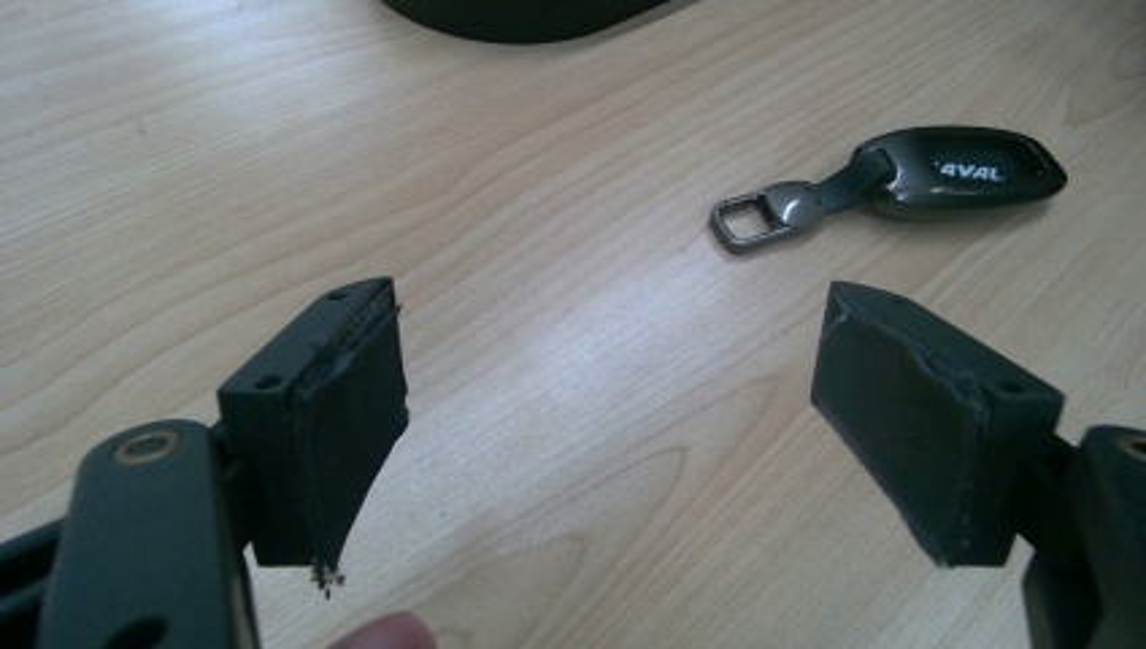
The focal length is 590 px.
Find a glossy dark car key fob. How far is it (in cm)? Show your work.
Location: (936, 171)
Edges: (878, 139), (891, 214)
Size in pixels = sqrt((891 - 878)^2 + (214 - 139)^2) = 76 px
True size: about 2.9 cm
Distance from the camera = focal length * true size / size in pixels = 590 * 2.9 / 76 = 22.5 cm
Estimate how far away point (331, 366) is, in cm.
8.2
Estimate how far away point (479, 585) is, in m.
0.149
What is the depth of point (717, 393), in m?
0.182
